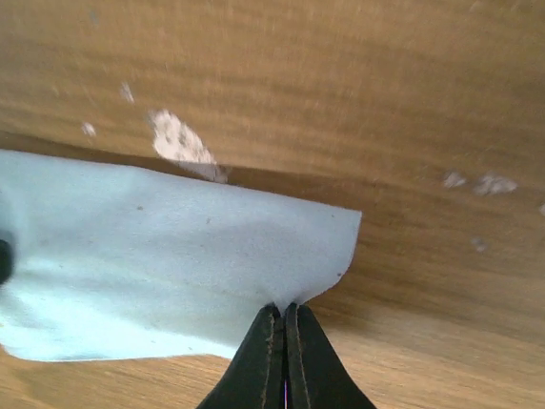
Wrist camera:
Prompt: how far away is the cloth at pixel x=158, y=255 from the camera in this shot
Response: approx. 109mm

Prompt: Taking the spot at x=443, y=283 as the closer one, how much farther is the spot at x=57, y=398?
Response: approx. 39mm

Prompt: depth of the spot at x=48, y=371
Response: approx. 143mm

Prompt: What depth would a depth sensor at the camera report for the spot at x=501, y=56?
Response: approx. 91mm

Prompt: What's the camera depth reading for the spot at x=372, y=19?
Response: approx. 95mm

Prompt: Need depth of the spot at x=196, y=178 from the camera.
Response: approx. 115mm

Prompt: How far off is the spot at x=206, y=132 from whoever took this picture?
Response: approx. 111mm

